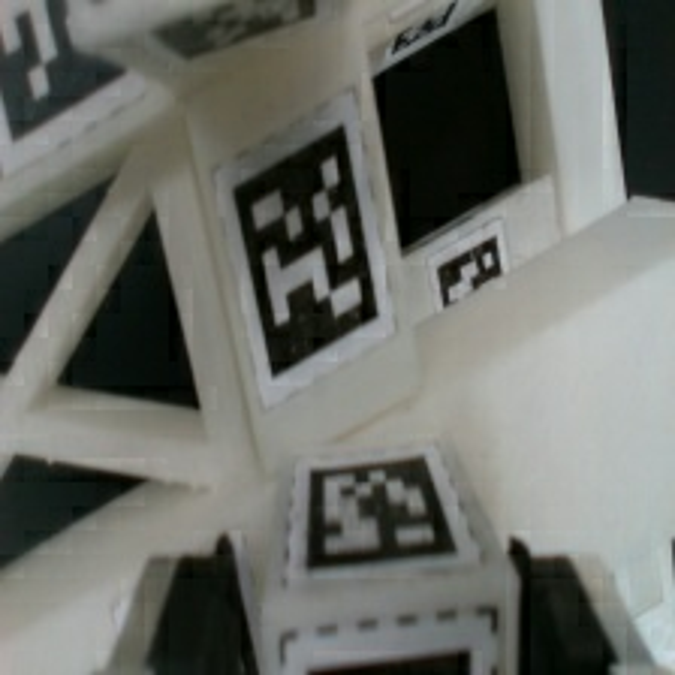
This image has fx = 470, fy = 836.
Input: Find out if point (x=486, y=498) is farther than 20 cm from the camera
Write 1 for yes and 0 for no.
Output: 0
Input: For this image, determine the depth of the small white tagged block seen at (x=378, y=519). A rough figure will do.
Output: 7 cm
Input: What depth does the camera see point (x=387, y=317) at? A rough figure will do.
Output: 9 cm
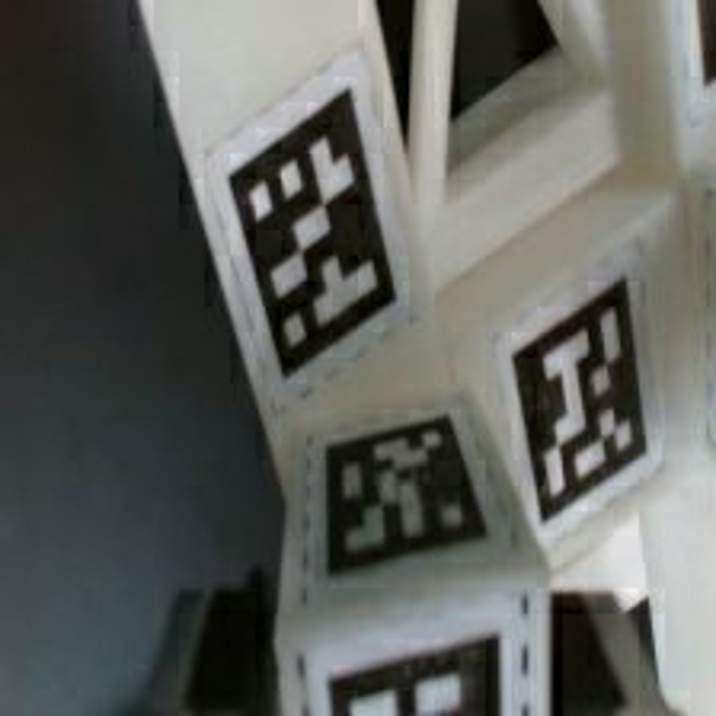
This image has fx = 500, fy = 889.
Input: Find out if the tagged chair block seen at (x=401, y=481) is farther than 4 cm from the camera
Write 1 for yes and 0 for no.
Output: 1
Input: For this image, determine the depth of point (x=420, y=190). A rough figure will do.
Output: 9 cm
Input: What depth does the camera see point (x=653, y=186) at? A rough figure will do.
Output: 8 cm
